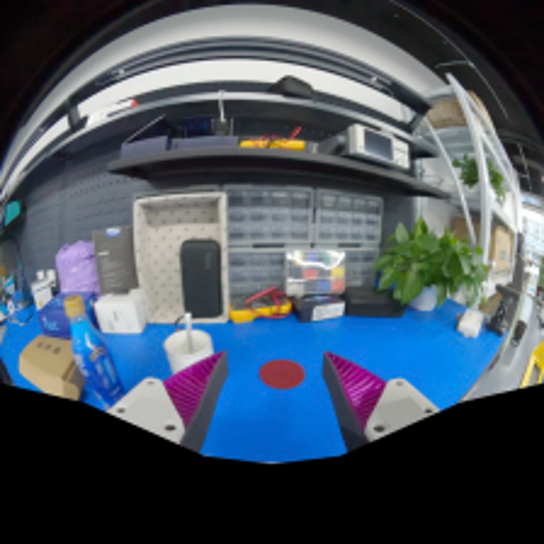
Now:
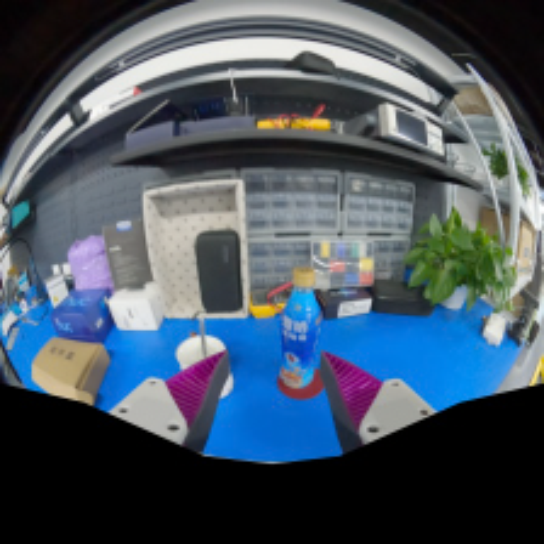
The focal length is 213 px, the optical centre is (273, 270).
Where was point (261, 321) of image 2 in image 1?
[240, 326]
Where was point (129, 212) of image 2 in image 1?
[115, 222]
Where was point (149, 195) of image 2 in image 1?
[140, 203]
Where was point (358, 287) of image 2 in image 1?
[330, 294]
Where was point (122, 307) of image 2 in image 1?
[108, 309]
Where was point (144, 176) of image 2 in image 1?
[132, 187]
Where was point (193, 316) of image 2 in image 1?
[175, 322]
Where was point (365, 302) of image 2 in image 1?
[338, 306]
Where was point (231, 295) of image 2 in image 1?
[212, 301]
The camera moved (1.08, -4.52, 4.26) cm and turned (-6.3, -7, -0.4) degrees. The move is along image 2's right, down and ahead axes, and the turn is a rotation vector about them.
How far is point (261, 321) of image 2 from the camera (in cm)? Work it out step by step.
In image 1: (240, 326)
Lens distortion: small
Without the rotation = (240, 326) rotated by (6.3, 7, 0.4) degrees = (266, 301)
Shift in y = 301 - 321 = -20 px
Pixels from centre = 301 - 270 = 31 px
Depth = (focal length * move down - pixels from centre * move ahead) / shift = (213 * (-4.52) - 31 * 4.26) / (-20) = (-962.76 - 132.06) / (-20) = -1094.82 / (-20) = 54.7 cm
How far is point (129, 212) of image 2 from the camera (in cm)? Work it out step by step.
In image 1: (115, 222)
Lens distortion: too large to triangulate
Depth: about 66.2 cm
